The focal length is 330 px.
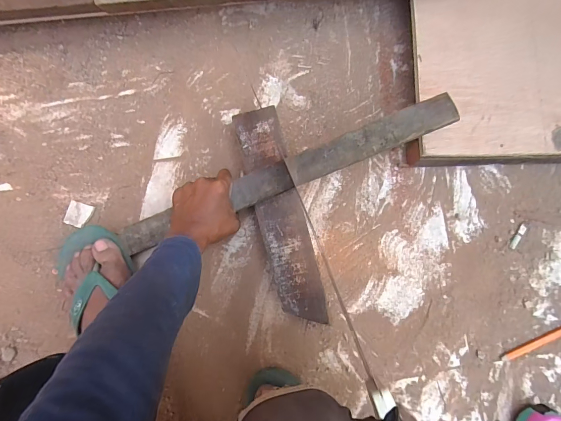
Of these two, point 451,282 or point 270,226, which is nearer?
point 270,226

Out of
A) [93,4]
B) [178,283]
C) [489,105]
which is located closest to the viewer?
[178,283]

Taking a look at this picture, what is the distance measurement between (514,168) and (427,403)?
0.41 m

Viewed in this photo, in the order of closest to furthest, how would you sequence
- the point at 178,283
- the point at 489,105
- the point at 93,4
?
the point at 178,283
the point at 93,4
the point at 489,105

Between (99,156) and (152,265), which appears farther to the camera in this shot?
(99,156)

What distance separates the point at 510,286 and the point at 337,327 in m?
0.30

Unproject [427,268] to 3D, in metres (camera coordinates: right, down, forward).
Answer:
(0.242, 0.095, 0.540)

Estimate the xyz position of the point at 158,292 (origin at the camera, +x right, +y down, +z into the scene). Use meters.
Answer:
(-0.122, 0.082, 0.328)

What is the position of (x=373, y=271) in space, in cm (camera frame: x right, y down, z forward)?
(15.2, 9.9, 53.5)

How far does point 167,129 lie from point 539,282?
66.6 cm

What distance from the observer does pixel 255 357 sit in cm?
51.6

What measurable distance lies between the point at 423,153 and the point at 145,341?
447 millimetres

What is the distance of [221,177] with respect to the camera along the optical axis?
0.46 metres

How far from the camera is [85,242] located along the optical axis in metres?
0.46

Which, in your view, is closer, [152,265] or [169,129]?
[152,265]

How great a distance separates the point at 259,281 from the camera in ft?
1.73

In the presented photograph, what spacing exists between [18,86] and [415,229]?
27.35 inches

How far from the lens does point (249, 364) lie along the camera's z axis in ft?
1.69

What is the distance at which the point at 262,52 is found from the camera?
1.837 feet

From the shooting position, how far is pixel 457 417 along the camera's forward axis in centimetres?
52.1

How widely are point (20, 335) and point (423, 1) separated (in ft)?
2.68

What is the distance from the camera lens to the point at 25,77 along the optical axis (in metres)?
0.54

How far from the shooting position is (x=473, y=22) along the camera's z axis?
0.53 m
